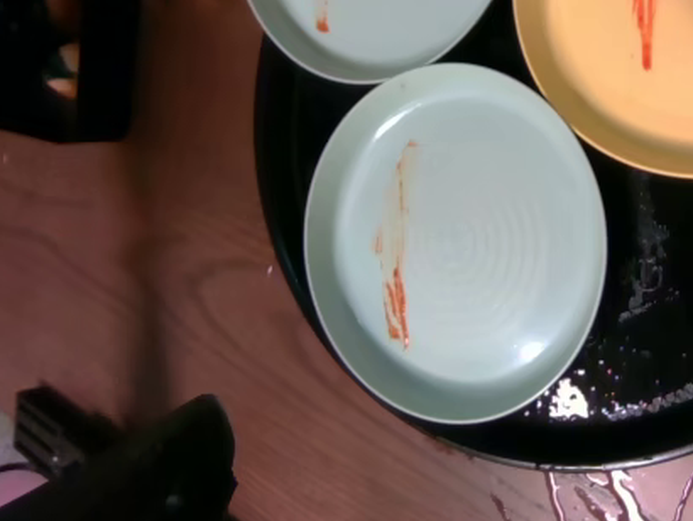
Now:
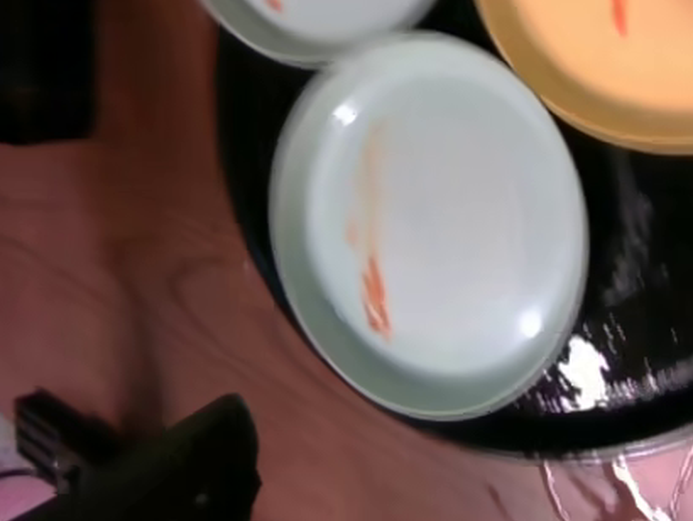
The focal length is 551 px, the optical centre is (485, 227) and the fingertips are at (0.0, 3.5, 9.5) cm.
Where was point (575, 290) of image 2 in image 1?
[593, 308]
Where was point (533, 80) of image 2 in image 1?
[563, 108]
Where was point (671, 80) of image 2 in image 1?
out of view
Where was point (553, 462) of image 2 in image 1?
[559, 474]
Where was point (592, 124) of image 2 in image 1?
[618, 154]
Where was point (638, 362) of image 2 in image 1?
[648, 383]
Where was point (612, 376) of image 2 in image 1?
[622, 395]
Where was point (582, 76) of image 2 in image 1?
[611, 111]
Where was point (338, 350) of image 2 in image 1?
[357, 355]
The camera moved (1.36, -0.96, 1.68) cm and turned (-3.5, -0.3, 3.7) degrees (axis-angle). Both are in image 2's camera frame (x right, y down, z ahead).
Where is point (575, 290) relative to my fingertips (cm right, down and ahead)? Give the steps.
Same point in image 1: (593, 308)
Lens distortion: small
With the camera's turn undone = (593, 308) rotated by (3.5, 0.3, -3.7) degrees = (599, 267)
Disparity in x = 599 − 575 = 24 px
Pixels from centre = 599 − 485 = 114 px
Depth = (focal length × move right − pixels from centre × move ahead) ÷ disparity = (551 × 1.36 − 114 × 1.68) ÷ 24 = (749.36 − 191.52) ÷ 24 = 557.84 ÷ 24 = 23.2 cm
Right of the camera = (x − centre x) × depth ÷ focal length = (575 − 485) × 23.2 ÷ 551 = 3.8 cm
Down from the camera = (y − centre y) × depth ÷ focal length = (290 − 227) × 23.2 ÷ 551 = 2.7 cm
From the fingertips = (right, down, depth) − fingertips = (3.8, 2.7, 23.2) − (0.0, 3.5, 9.5) = (3.8, -0.8, 13.7) cm
Would closing now pinch that exact spot? no
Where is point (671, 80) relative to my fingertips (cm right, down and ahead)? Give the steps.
Same point in image 1: out of view, so can't triangulate
Depth ≈ 21.4 cm
Right of the camera = (x − centre x) × depth ÷ focal length = (671 − 485) × 21.4 ÷ 551 = 7.2 cm
Down from the camera = (y − centre y) × depth ÷ focal length = (80 − 227) × 21.4 ÷ 551 = -5.7 cm
From the fingertips = (right, down, depth) − fingertips = (7.2, -5.7, 21.4) − (0.0, 3.5, 9.5) = (7.2, -9.2, 11.9) cm
Would closing now pinch that exact spot? no
